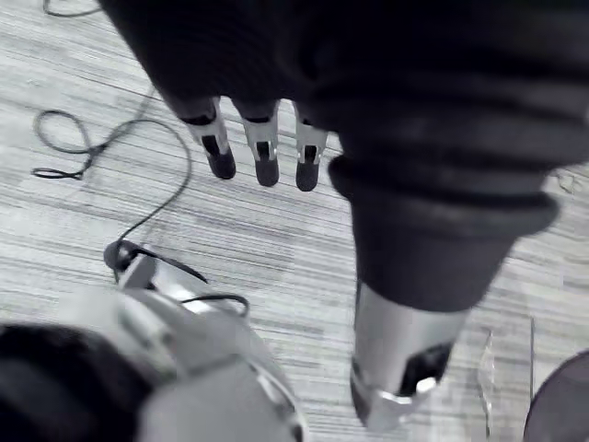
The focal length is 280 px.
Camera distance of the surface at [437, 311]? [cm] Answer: 7.1 centimeters.
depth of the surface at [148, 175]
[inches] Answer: 21.7 inches.
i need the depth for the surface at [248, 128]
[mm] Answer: 143 millimeters.
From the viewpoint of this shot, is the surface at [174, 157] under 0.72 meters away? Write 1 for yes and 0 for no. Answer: 1
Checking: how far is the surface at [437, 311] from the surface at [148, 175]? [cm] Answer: 60.1 centimeters.
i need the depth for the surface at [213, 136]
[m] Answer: 0.146 meters.
